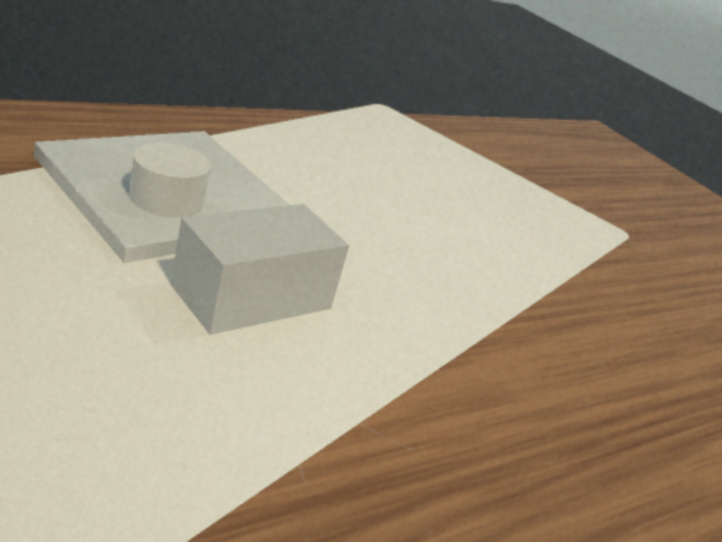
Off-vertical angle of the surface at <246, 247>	90°
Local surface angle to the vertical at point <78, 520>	90°
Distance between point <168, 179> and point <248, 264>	3in
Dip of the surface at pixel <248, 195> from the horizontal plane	0°
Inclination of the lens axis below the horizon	30°
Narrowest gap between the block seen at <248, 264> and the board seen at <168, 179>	1in
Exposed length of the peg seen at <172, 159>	1in
